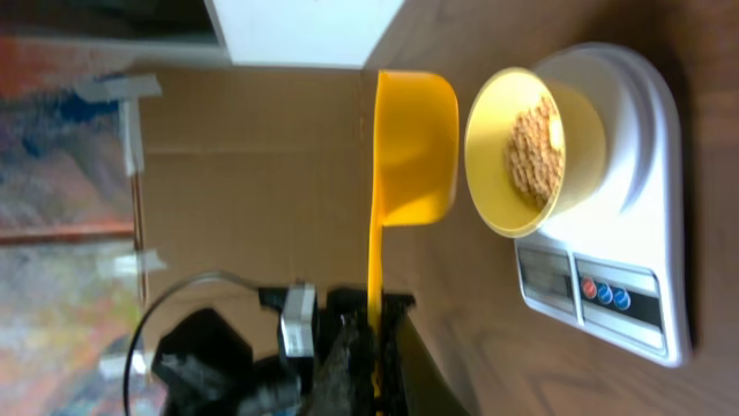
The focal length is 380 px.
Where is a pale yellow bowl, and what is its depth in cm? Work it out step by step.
Location: (512, 93)
Endpoints: (468, 182), (591, 104)
Apparent span = sqrt((591 - 468)^2 + (182 - 104)^2) = 146 px
True span ≈ 11.3 cm
Distance from the camera = focal length * true span / apparent span = 380 * 11.3 / 146 = 29.4 cm
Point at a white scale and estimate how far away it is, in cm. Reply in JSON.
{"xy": [602, 260], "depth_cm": 27.2}
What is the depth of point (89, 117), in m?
0.910
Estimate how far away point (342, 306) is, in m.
0.378
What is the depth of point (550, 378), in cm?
36.5
